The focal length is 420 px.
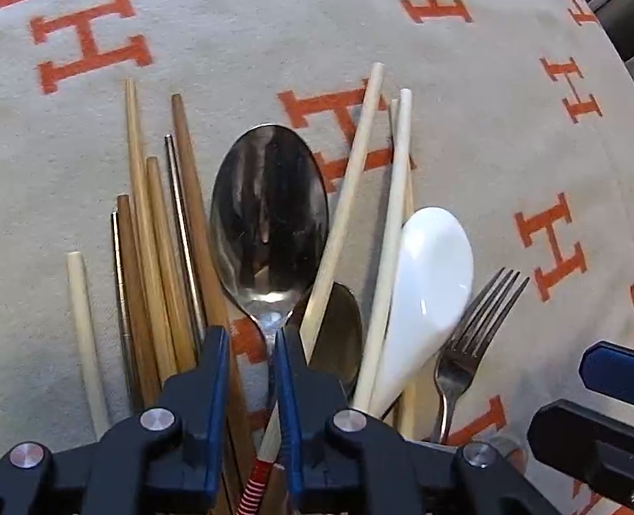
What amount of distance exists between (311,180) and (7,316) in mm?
114

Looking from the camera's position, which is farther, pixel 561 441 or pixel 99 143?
pixel 99 143

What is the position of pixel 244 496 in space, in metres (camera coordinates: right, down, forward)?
(-0.019, 0.074, 0.114)

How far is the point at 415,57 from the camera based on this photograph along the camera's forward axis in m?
0.181

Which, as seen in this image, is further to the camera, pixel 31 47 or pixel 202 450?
pixel 31 47

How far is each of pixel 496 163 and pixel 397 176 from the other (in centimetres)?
6.2

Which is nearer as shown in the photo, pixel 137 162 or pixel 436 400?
pixel 137 162

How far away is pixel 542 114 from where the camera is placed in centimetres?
20.4

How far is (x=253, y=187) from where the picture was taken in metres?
0.125

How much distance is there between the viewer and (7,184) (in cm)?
12.1

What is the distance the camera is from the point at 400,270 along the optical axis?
14.8 centimetres

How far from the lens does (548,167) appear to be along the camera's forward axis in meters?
0.198

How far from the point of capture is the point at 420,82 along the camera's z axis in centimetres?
17.9

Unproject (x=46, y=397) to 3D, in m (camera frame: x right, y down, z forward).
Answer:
(-0.090, 0.050, 0.117)

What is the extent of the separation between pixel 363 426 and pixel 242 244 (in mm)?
68

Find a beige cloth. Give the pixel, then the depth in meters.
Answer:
(246, 8), 0.159 meters

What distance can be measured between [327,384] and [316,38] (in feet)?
0.467

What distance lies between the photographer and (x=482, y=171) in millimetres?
182
